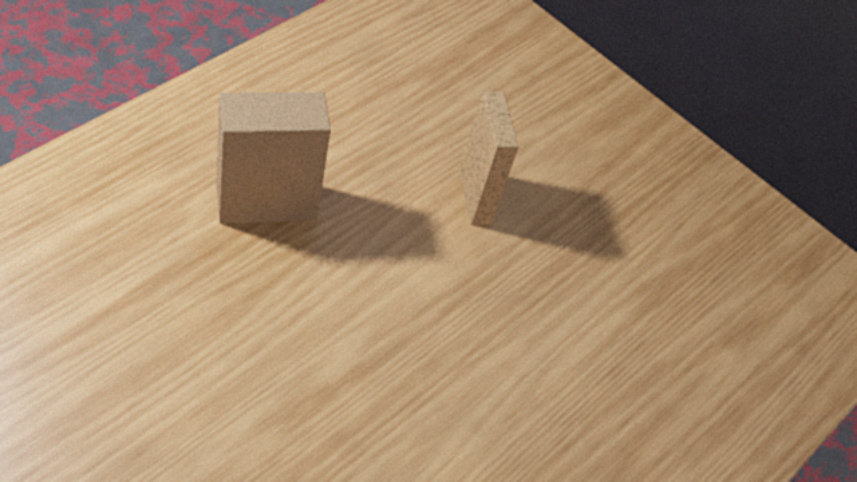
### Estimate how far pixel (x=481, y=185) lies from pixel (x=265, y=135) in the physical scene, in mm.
242 millimeters

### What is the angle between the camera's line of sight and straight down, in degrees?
38°

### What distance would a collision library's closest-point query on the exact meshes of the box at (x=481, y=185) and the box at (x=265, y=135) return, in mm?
168 millimeters

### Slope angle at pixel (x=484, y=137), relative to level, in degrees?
90°

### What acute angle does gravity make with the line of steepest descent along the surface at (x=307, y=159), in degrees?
0°

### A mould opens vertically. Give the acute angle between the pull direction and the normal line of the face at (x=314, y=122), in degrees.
1°

